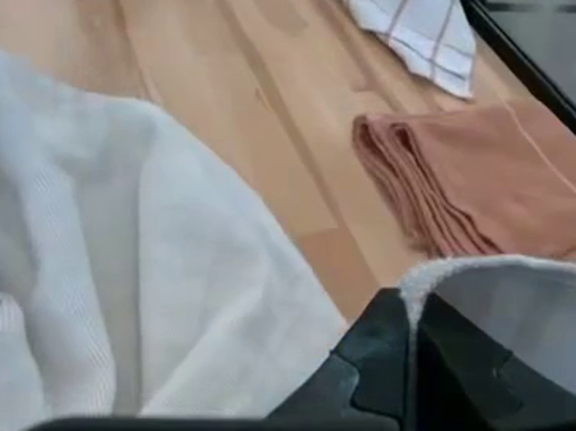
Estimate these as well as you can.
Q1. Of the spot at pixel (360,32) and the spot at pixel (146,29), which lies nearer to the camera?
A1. The spot at pixel (146,29).

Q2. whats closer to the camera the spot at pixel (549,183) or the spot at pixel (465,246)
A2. The spot at pixel (465,246).

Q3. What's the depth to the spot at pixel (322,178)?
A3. About 42 centimetres.

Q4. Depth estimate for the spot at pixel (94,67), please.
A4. About 43 centimetres.

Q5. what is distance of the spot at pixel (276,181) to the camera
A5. About 40 centimetres.

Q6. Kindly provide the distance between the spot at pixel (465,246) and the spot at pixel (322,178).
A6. About 13 centimetres.

